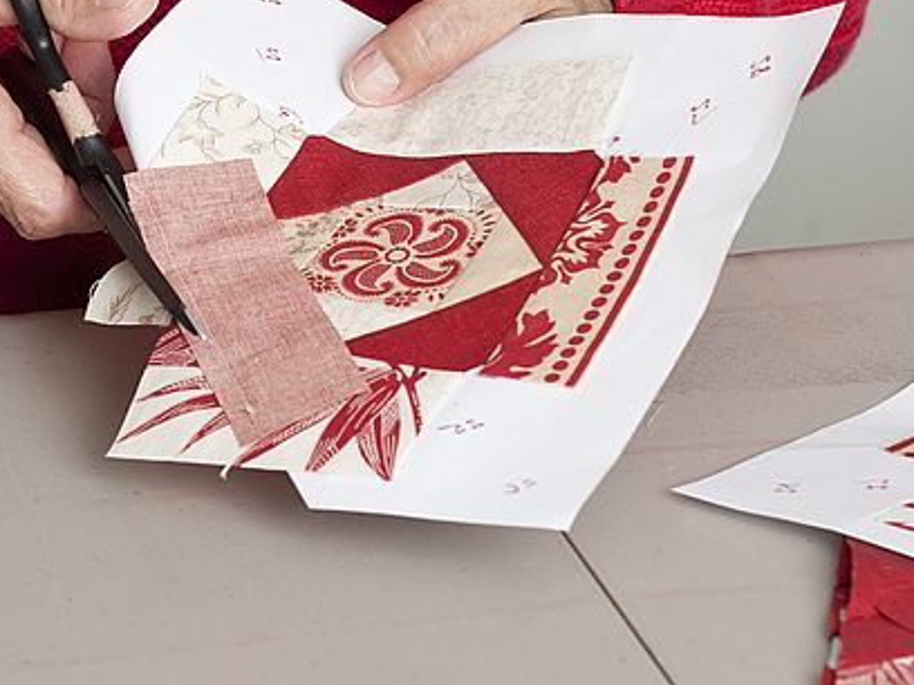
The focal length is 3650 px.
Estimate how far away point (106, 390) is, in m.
1.286
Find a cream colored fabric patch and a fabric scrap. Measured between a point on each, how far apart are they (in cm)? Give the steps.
Cream colored fabric patch: pixel (496, 110), depth ≈ 129.0 cm
Fabric scrap: pixel (243, 298), depth ≈ 124.2 cm
Gap across the image ≈ 11.3 cm
Depth gap = 129.0 - 124.2 = 4.8 cm
Distance = √(gap across the image² + depth gap²) = √(11.3² + 4.8²) = 12.3 cm
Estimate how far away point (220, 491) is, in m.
1.215
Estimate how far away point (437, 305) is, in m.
1.235
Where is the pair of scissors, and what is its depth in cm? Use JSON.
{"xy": [68, 113], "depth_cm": 126.5}
